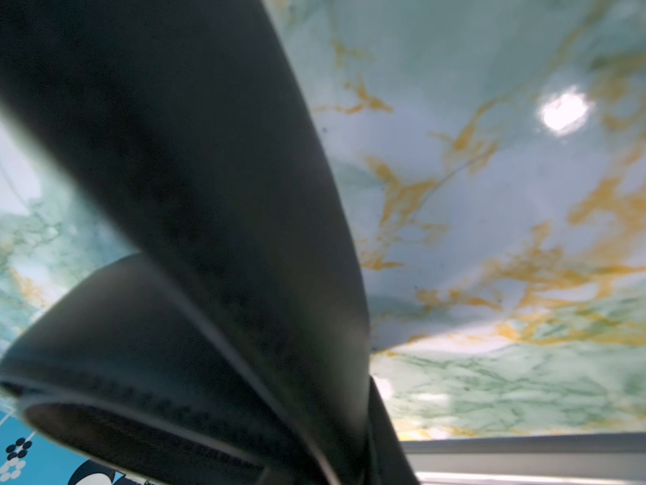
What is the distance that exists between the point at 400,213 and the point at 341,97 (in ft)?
0.093

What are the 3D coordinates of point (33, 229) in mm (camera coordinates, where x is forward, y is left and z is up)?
(113, 115, 5)

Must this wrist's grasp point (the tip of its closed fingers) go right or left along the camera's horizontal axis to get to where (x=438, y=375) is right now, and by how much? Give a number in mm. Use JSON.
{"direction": "right", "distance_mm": 39}

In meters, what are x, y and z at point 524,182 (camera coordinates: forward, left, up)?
(0.054, -0.042, 0.012)

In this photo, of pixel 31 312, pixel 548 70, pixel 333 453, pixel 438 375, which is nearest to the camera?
pixel 548 70

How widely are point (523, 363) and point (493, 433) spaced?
51 millimetres

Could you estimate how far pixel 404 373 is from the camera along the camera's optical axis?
0.343 feet

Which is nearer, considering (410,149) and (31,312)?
(410,149)

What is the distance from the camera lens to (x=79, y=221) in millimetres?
102

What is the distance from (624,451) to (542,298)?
10.6 cm

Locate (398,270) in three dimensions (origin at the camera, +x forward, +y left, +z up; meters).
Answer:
(0.076, -0.022, -0.007)

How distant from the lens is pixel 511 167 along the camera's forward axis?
5.4cm

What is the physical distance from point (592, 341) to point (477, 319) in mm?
30

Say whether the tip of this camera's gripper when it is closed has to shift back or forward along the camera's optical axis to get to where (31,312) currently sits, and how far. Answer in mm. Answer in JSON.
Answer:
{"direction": "forward", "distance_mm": 69}

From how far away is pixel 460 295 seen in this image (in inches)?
2.97

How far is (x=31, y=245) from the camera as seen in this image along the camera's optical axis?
12.0 centimetres

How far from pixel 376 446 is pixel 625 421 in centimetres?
9.5

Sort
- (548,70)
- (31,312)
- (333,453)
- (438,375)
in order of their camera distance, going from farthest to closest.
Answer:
(31,312)
(438,375)
(333,453)
(548,70)

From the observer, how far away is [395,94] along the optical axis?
0.052 m

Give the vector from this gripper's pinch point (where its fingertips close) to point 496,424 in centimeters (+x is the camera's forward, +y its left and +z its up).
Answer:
(1.4, -6.7, -2.1)

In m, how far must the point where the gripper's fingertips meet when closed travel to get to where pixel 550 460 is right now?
0.118

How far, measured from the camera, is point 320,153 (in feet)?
0.201

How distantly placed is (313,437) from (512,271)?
0.061 meters

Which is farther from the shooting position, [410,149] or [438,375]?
[438,375]

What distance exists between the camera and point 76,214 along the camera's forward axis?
0.328ft

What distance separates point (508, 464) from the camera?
0.135m

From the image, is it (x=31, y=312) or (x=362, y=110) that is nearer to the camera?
(x=362, y=110)
